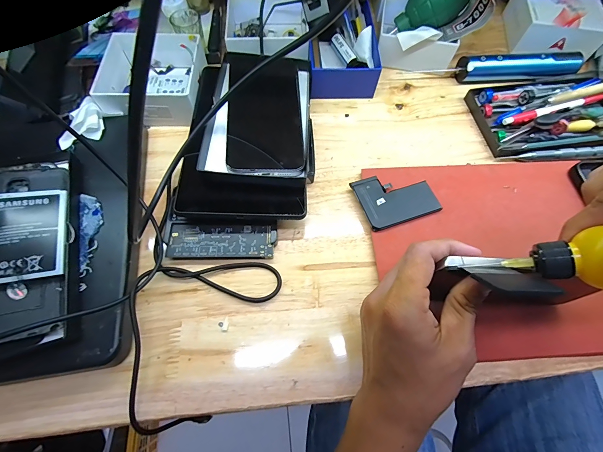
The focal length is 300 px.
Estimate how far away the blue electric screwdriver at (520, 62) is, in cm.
38.3
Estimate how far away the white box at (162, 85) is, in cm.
34.8
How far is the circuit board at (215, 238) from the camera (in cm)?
28.4
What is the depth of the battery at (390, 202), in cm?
30.4
